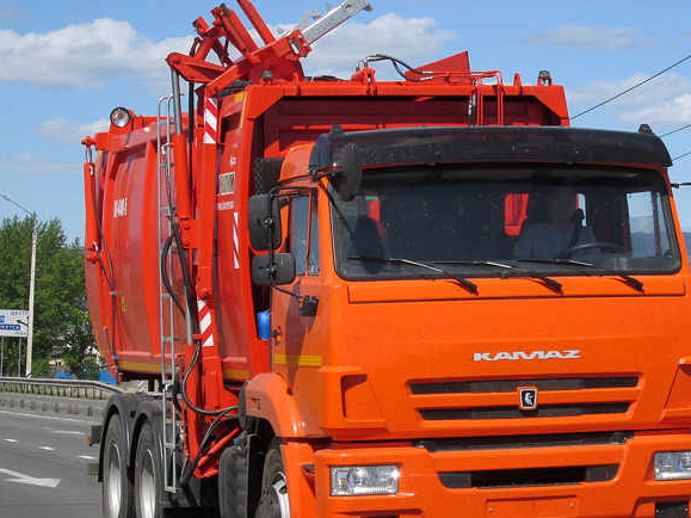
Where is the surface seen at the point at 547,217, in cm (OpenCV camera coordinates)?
(123, -25, 855)

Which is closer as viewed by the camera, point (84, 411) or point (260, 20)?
point (260, 20)

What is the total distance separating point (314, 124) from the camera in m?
10.0

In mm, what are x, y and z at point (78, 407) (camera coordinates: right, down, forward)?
(-9204, 5135, 49515)

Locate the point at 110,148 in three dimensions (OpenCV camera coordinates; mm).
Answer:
(-2278, -1075, 13911)

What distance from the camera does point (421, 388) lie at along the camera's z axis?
320 inches

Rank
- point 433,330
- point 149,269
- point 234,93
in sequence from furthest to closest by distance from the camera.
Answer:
point 149,269
point 234,93
point 433,330

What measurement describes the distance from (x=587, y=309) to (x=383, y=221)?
52.1 inches

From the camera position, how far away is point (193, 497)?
11106 millimetres

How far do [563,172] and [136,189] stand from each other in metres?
5.41

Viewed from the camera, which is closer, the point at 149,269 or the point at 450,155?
the point at 450,155

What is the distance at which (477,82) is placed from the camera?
10.4 metres

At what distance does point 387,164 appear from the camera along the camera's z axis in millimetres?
8436

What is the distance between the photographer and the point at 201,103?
1108 cm

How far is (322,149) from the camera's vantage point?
853 cm

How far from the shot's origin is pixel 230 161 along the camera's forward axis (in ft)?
33.6

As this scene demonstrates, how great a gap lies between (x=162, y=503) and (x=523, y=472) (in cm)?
404

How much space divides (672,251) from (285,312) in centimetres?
247

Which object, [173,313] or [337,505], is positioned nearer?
[337,505]

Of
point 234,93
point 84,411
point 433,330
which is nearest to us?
point 433,330

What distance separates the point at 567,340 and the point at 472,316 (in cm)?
59

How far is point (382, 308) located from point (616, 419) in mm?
1590

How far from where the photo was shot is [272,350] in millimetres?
9349
